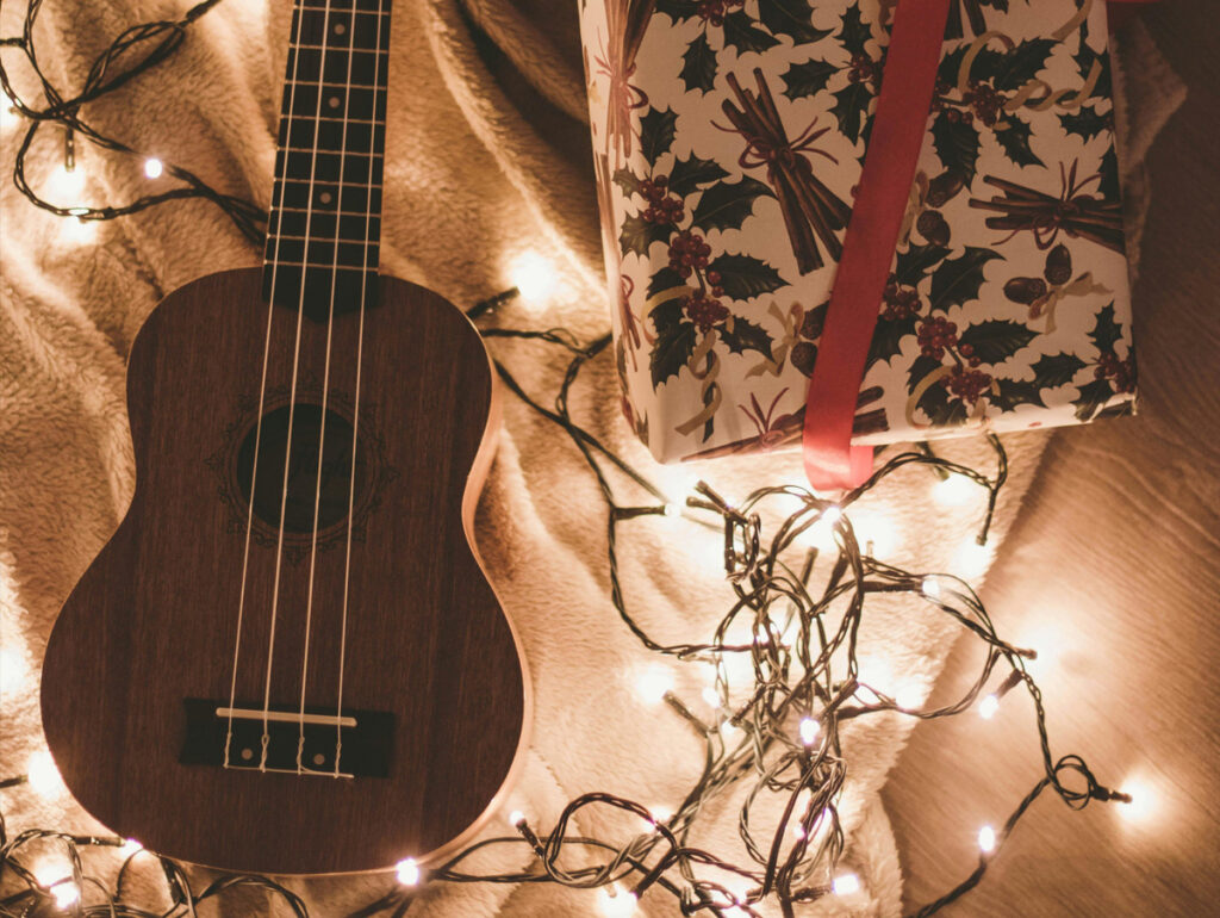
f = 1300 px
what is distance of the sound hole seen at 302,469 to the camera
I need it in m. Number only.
0.491

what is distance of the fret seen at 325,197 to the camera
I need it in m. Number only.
0.493

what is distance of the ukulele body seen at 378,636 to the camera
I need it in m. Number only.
0.482

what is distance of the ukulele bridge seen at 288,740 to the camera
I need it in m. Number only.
0.476

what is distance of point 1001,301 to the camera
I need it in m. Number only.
0.452

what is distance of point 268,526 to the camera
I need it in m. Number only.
0.488

